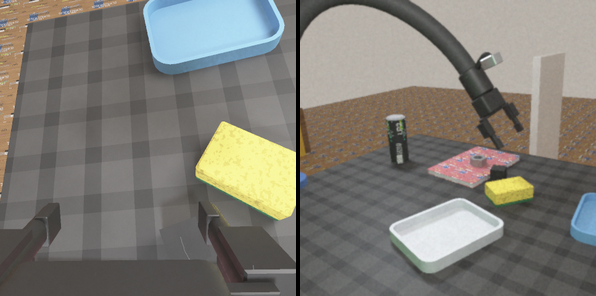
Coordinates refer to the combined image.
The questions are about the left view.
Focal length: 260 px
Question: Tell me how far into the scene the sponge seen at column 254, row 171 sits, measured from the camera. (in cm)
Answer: about 23.3 cm

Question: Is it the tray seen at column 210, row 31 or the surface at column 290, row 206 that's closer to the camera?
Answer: the surface at column 290, row 206

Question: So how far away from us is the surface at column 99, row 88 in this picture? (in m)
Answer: about 0.336 m

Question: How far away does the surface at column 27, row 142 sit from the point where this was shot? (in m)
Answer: about 0.321 m

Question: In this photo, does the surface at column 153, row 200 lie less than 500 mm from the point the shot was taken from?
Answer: yep

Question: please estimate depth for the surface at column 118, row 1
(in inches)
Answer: about 52.7 in

